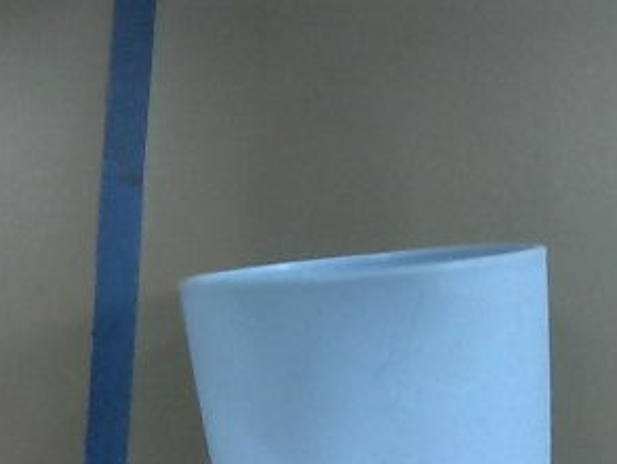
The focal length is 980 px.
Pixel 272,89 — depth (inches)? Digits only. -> 10.1
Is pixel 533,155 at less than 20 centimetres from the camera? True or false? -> false
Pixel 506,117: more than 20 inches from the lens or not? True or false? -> false
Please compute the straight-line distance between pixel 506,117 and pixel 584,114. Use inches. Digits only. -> 0.9
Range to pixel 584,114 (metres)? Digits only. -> 0.267
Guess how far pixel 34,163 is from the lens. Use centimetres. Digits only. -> 24.6
